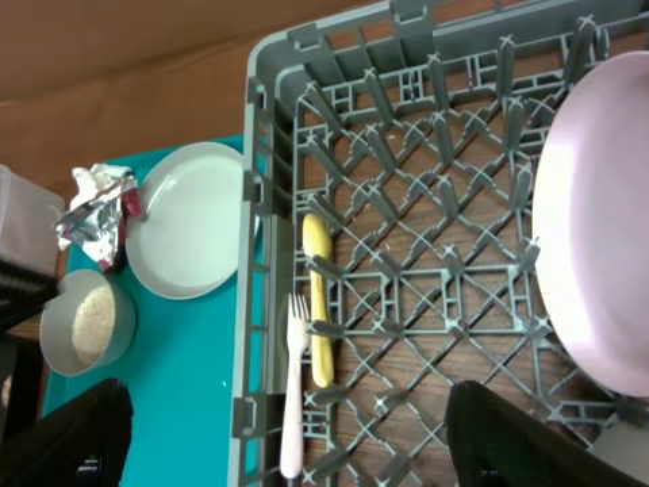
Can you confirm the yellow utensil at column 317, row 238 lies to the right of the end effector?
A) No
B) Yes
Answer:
B
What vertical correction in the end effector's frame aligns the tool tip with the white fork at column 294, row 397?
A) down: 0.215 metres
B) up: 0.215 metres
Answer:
A
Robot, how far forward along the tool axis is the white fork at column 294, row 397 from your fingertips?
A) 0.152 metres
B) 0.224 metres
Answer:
B
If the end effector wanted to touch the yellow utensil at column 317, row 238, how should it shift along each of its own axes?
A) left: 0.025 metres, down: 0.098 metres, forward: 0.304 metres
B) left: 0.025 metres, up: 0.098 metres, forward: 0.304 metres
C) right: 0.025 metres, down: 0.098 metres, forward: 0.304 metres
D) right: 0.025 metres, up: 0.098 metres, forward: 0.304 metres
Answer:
C
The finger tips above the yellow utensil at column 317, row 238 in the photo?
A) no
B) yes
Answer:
A
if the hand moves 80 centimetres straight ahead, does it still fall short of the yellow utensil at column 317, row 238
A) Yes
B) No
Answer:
B
